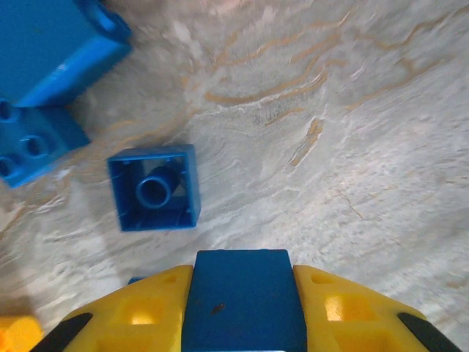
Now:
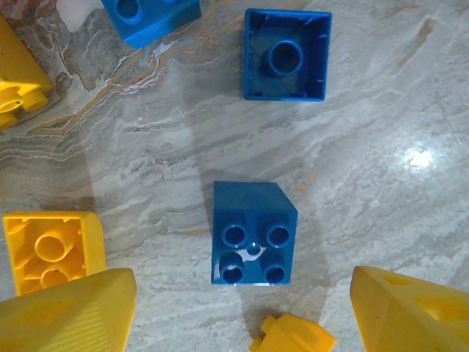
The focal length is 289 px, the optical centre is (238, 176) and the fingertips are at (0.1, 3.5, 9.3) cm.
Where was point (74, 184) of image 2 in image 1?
[11, 286]
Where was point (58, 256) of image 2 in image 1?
out of view
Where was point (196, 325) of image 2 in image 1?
out of view
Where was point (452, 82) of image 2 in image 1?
[353, 174]
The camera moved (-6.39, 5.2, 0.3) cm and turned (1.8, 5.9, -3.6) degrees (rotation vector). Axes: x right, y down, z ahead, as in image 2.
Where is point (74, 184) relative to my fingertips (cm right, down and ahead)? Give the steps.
Match in image 1: (11, 286)
Lens distortion: small
Without the rotation = (11, 286) rotated by (-1.8, -5.9, 3.6) degrees = (-53, 291)
Disparity in x = -53 - 74 = -127 px
Pixels from centre = -53 - 238 = -291 px
Depth = (focal length * move right - pixels from centre * move ahead) / disparity = (289 * (-6.39) - (-291) * 0.3) / (-127) = (-1846.71 - (-87.3)) / (-127) = -1759.41 / (-127) = 13.9 cm
Right of the camera = (x - centre x) * depth / focal length = (74 - 238) * 13.9 / 289 = -7.9 cm
Down from the camera = (y - centre y) * depth / focal length = (184 - 176) * 13.9 / 289 = 0.4 cm
From the fingertips = (right, down, depth) - fingertips = (-7.9, 0.4, 13.9) - (0.1, 3.5, 9.3) = (-8.0, -3.1, 4.6) cm
Between the fingers? no
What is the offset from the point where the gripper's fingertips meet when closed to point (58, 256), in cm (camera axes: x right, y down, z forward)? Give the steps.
Match in image 1: out of view, so can't triangulate
Estimated depth ≈ 12.2 cm
Right of the camera = (x - centre x) * depth / focal length = (58 - 238) * 12.2 / 289 = -7.6 cm
Down from the camera = (y - centre y) * depth / focal length = (256 - 176) * 12.2 / 289 = 3.4 cm
From the fingertips = (right, down, depth) - fingertips = (-7.6, 3.4, 12.2) - (0.1, 3.5, 9.3) = (-7.7, -0.1, 2.9) cm
Between the fingers? no
